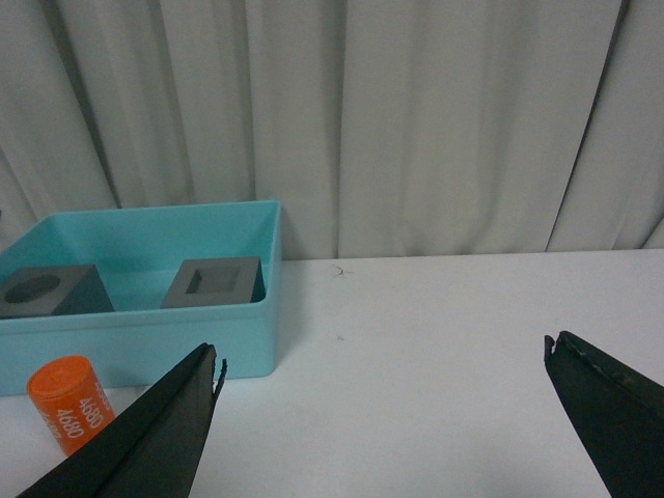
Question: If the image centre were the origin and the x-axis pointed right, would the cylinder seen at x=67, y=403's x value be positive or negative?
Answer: negative

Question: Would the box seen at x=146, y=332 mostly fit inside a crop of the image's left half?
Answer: yes

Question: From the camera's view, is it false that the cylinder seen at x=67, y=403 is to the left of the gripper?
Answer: no

